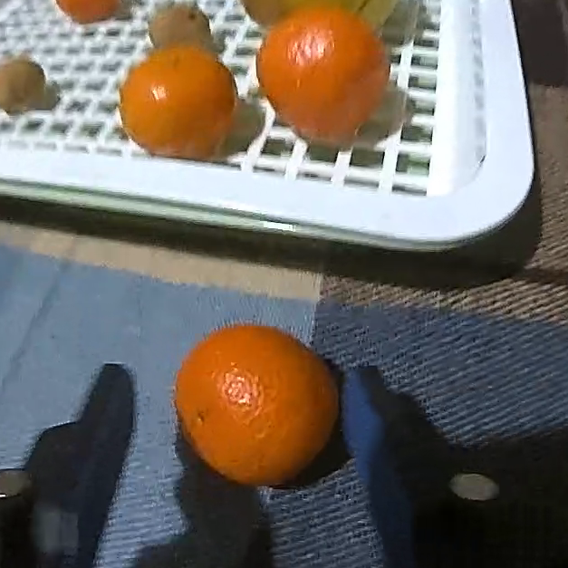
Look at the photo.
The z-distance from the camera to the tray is 6 inches.
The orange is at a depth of 4 inches.
